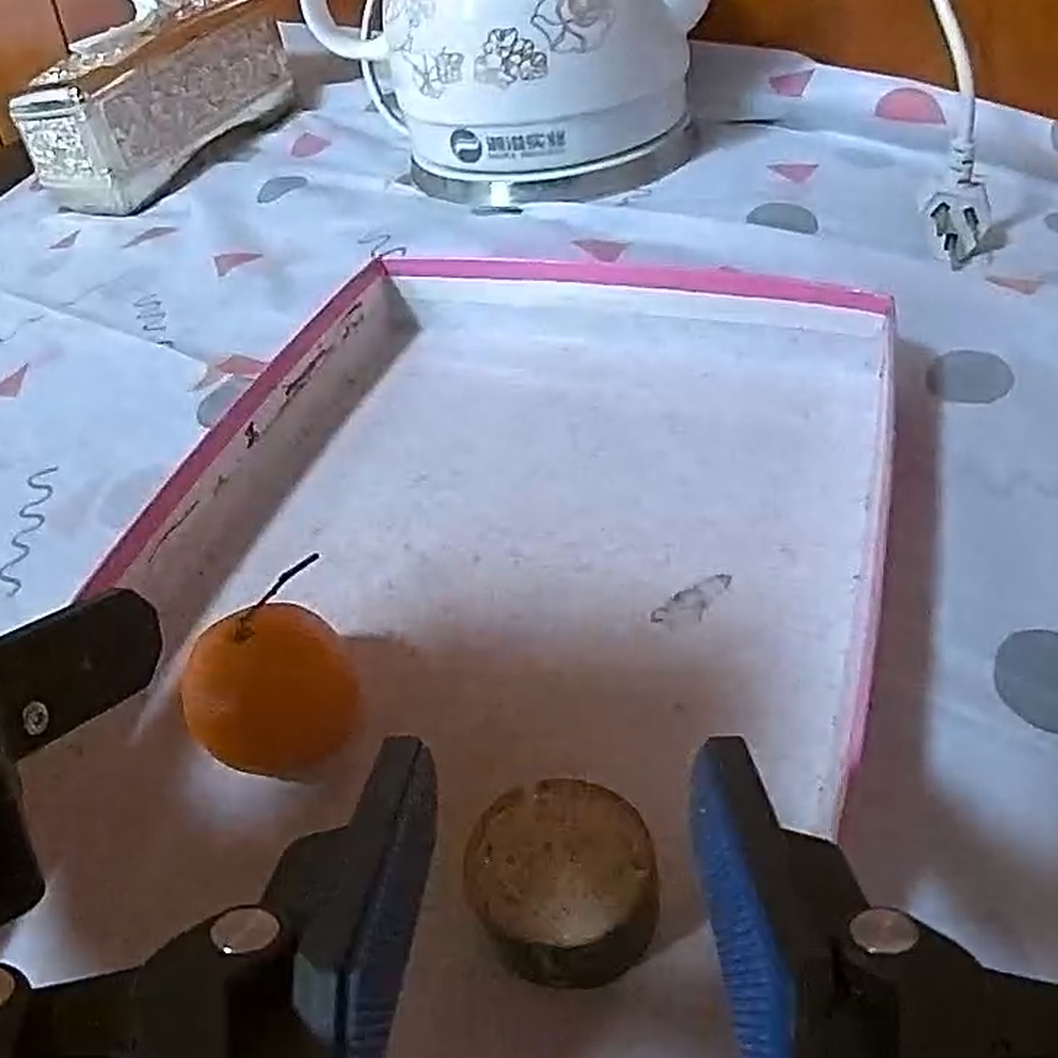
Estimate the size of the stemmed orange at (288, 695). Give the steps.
True size: about 3.9 cm
Opposite edges: (229, 612), (332, 755)
Size in pixels = sqrt((332 - 229)^2 + (755 - 612)^2) = 176 px
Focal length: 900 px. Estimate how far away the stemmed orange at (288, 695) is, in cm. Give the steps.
Distance from the camera = focal length * true size / size in pixels = 900 * 3.9 / 176 = 19.9 cm
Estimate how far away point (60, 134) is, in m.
0.470
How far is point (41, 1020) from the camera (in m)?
0.064
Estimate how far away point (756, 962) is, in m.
0.079
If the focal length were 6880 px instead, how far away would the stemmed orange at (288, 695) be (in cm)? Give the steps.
Distance from the camera = focal length * true size / size in pixels = 6880 * 3.9 / 176 = 152.5 cm
